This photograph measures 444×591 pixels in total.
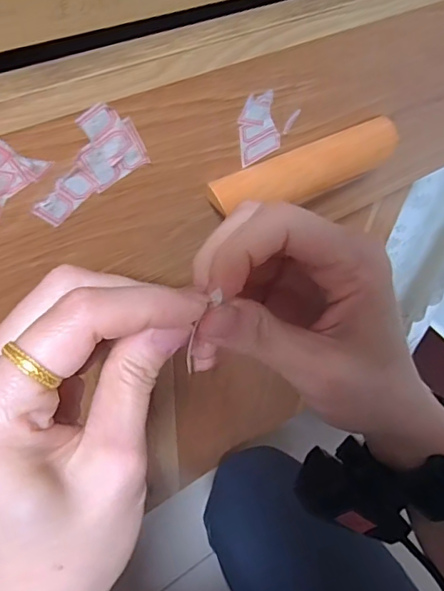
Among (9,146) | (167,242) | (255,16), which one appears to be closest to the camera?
(9,146)

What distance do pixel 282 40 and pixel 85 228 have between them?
0.371 feet

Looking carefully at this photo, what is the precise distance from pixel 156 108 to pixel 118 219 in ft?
0.174

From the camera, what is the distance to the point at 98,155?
0.189 metres

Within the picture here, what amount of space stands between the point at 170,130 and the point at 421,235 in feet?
1.761

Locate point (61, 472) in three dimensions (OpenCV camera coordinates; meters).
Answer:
(-0.049, 0.054, 0.153)

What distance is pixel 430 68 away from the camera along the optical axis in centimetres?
28.9

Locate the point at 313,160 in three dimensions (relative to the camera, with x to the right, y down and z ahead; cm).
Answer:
(4.8, -7.1, 26.0)

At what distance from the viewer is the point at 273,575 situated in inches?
19.66

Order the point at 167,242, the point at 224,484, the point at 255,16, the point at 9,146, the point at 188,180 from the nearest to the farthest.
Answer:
the point at 9,146 < the point at 255,16 < the point at 188,180 < the point at 167,242 < the point at 224,484

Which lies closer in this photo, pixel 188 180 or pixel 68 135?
pixel 68 135

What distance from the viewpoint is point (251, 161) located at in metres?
0.244

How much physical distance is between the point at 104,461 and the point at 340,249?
109 mm

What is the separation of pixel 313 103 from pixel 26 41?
0.452 ft

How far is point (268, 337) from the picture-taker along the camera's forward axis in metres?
0.189

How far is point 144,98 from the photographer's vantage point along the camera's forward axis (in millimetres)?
183

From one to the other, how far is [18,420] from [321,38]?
0.196 m

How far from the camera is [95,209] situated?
0.677 feet

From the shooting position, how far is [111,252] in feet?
0.766

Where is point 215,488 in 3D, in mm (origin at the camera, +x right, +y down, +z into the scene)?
(-7, 237, 620)

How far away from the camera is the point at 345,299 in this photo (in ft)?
0.630

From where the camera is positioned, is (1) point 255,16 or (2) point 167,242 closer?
(1) point 255,16

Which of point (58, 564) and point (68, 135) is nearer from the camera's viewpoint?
point (58, 564)
